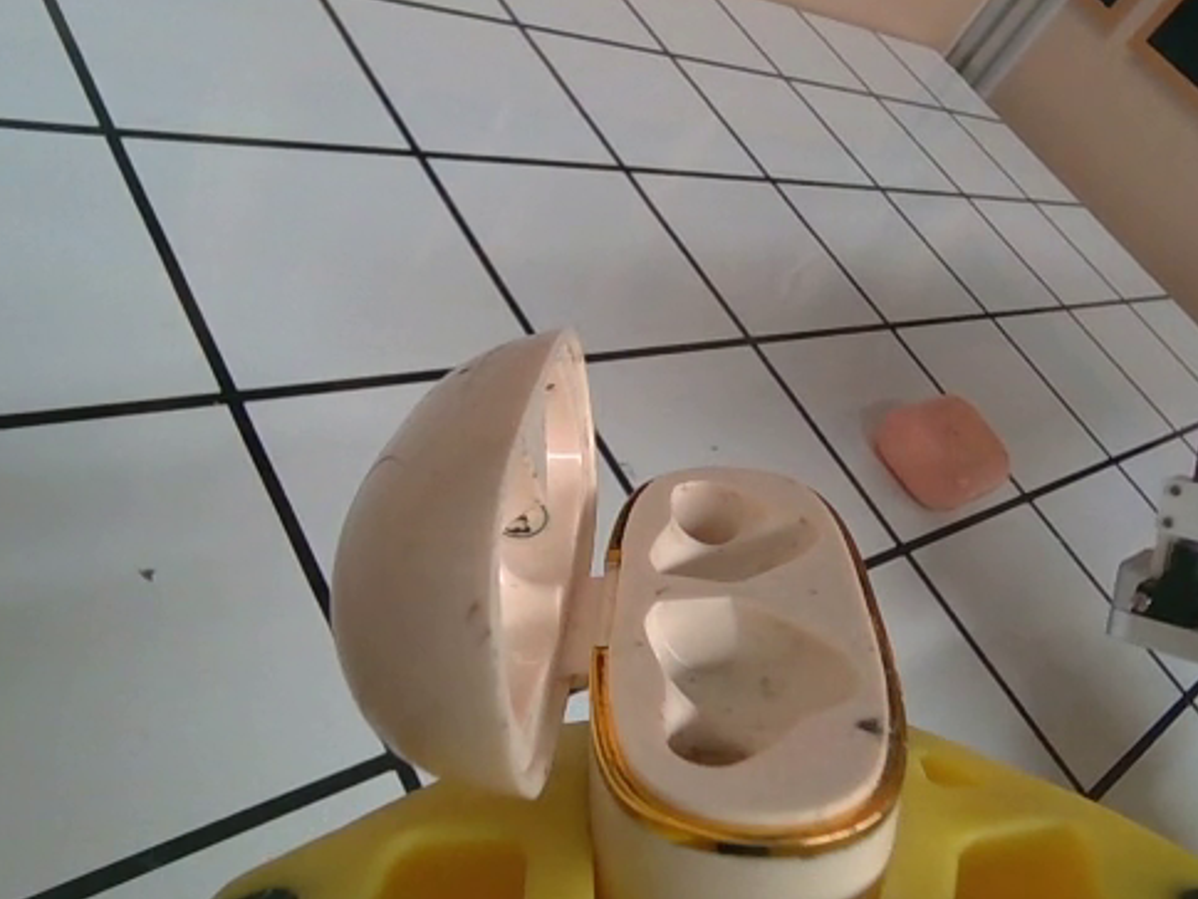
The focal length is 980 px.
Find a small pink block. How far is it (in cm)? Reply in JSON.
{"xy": [941, 449], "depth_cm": 37.1}
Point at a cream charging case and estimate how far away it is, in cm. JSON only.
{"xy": [726, 640], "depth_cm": 7.9}
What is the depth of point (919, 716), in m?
0.299
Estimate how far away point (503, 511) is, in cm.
6.6
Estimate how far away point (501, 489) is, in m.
0.067
